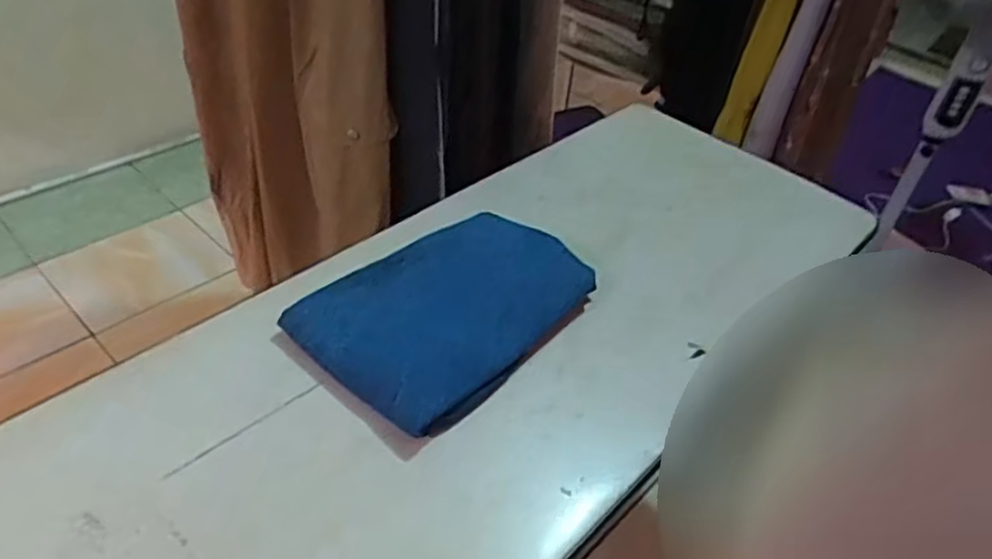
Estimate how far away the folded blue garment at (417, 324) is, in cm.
78.2
